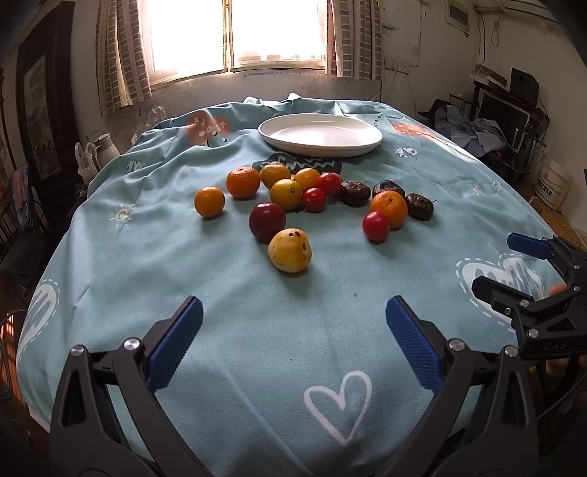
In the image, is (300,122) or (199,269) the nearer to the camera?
(199,269)

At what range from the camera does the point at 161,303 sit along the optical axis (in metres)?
0.172

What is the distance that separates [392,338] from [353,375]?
0.139 ft

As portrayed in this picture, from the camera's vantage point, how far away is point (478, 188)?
31.3 cm

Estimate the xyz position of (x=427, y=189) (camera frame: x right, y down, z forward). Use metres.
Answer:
(0.203, -0.065, 0.294)

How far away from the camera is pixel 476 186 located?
31.7 centimetres

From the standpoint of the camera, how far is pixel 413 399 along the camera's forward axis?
10.2cm

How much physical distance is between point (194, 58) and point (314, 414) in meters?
1.424

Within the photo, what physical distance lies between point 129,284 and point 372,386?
236mm

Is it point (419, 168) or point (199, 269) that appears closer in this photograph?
point (199, 269)

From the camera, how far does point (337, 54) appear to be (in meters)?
0.834

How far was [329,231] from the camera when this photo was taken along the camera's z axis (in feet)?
0.803

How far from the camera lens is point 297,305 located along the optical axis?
6.93 inches

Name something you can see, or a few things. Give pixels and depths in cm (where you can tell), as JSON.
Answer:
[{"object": "lone tomato", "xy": [376, 226], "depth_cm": 22.0}, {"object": "white plate", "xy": [319, 145]}, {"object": "tangerine", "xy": [243, 182], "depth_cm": 27.5}, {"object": "small orange citrus", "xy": [209, 201], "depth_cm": 25.1}, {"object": "blue tablecloth", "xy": [257, 330], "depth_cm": 15.7}, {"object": "spotted yellow fruit", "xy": [290, 250], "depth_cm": 18.8}]

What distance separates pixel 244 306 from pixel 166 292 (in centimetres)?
7.9

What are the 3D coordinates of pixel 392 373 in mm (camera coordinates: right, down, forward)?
(67, 95, 120)

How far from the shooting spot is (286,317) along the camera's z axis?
166 millimetres

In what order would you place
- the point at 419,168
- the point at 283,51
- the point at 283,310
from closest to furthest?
the point at 283,310, the point at 419,168, the point at 283,51
